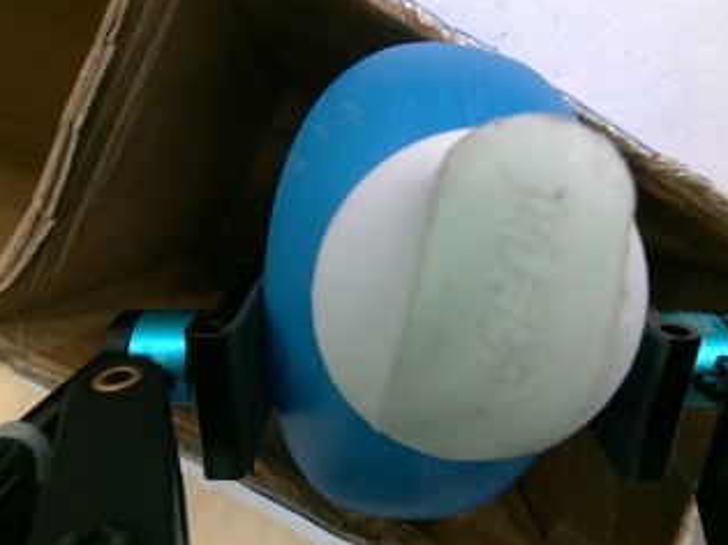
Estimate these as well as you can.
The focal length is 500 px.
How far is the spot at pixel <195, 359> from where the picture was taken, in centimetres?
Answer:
~7.7 cm
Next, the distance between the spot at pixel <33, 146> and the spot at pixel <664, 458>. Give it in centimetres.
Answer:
~27.9 cm
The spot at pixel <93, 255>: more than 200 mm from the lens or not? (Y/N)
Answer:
N
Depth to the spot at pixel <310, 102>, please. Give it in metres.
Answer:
~0.255 m
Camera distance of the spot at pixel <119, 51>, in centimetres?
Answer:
~9.9 cm
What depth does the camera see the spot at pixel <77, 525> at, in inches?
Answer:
~1.9 in
